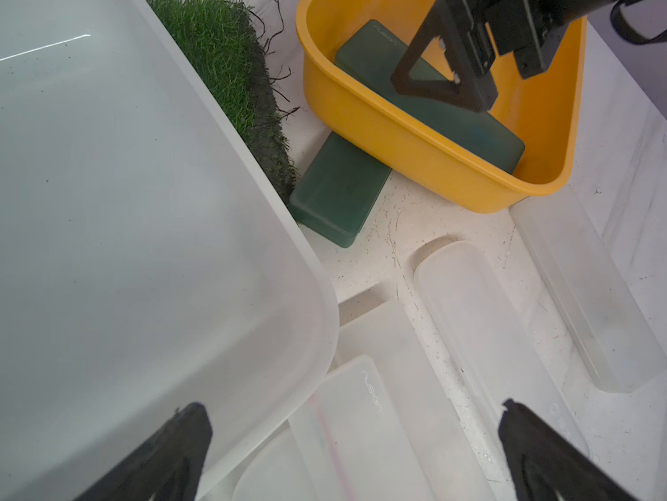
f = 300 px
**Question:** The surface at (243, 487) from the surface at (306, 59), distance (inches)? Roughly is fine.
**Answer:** My estimate is 11 in.

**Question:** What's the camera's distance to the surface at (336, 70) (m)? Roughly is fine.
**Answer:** The depth is 0.20 m.

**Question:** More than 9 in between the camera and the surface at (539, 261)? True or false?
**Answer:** true

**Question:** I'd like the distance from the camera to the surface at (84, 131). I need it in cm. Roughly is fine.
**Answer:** It's 26 cm away.

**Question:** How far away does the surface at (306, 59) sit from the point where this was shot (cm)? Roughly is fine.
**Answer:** The camera is 21 cm from the surface at (306, 59).

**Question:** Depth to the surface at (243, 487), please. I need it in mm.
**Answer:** Somewhere near 216 mm.

